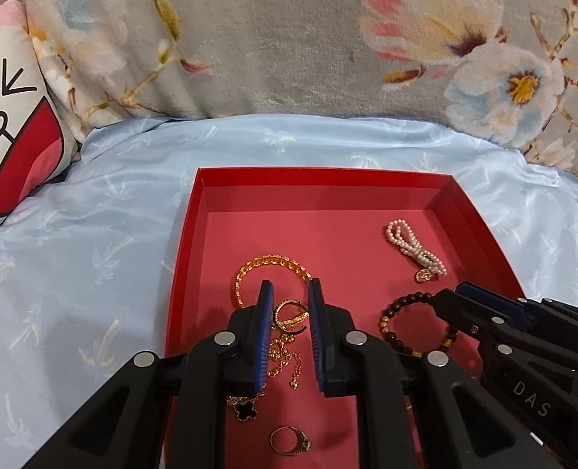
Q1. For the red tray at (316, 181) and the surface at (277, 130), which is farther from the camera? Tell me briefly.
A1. Looks like the surface at (277, 130).

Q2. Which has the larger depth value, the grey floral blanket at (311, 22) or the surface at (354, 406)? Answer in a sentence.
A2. The more distant is the grey floral blanket at (311, 22).

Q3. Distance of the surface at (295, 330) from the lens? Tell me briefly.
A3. Around 6.8 inches.

